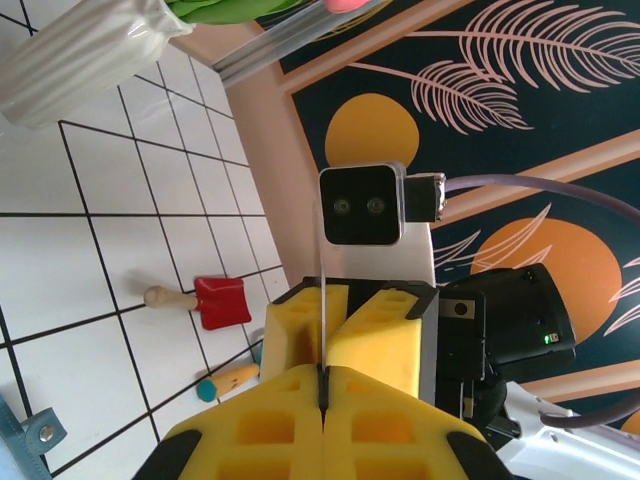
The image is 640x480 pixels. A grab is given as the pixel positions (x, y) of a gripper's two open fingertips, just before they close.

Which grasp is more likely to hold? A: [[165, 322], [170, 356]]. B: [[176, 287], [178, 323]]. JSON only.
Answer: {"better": "B", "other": "misses"}

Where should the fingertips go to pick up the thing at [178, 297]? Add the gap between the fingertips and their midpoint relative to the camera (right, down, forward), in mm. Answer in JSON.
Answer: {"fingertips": [[145, 337], [168, 276]], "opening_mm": 78, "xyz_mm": [-166, 65, 409]}

